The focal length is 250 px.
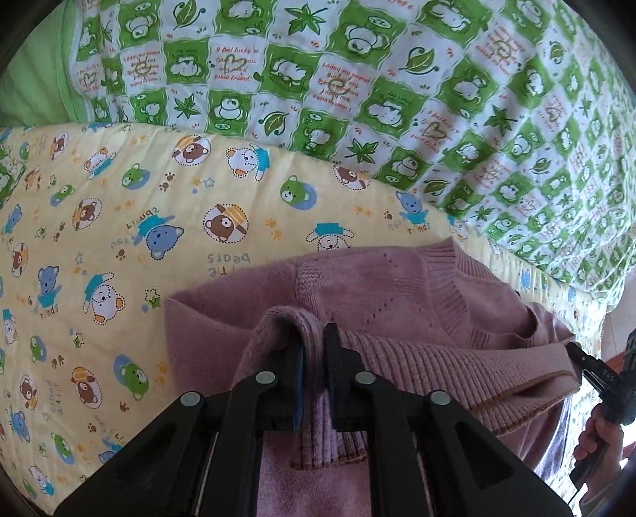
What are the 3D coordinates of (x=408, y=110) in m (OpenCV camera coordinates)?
(0.069, -0.113, 0.141)

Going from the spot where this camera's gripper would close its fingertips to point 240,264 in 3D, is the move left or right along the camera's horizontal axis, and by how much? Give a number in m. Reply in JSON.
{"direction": "left", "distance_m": 0.044}

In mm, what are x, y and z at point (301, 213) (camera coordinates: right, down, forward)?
(-8, -37, 168)

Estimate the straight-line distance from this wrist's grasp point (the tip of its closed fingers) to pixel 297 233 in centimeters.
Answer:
6.7

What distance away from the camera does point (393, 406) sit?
61 millimetres

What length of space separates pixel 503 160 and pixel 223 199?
9.12 inches

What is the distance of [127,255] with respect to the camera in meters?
0.125

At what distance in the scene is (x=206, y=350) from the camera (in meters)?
0.119

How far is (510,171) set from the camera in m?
0.158

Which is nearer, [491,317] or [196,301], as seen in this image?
[196,301]

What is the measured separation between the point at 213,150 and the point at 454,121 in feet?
0.610

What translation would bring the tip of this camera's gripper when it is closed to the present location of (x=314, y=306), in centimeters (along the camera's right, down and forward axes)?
(0.1, -1.1, 1.6)

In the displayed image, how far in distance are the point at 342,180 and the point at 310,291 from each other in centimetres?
9.3

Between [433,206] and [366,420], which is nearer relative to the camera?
[366,420]

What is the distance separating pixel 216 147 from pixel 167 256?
93 millimetres

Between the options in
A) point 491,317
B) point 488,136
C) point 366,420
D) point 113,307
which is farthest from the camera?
point 491,317

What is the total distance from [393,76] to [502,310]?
215 mm

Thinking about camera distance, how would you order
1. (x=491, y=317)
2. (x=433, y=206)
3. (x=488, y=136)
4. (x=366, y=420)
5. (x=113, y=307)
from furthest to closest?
(x=433, y=206) → (x=491, y=317) → (x=488, y=136) → (x=113, y=307) → (x=366, y=420)

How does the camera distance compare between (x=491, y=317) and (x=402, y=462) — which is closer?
(x=402, y=462)

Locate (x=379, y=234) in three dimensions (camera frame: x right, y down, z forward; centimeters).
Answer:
(5.0, -2.4, 17.9)

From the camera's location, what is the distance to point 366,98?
0.141 m

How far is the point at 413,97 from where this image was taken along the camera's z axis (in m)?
0.131

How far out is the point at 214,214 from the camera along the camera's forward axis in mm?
152

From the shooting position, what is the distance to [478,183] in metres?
0.181

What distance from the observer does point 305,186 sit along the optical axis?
174mm

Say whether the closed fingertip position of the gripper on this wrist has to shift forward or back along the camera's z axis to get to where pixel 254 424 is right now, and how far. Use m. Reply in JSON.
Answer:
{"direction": "back", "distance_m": 0.075}

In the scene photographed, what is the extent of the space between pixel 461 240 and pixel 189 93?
0.276 m
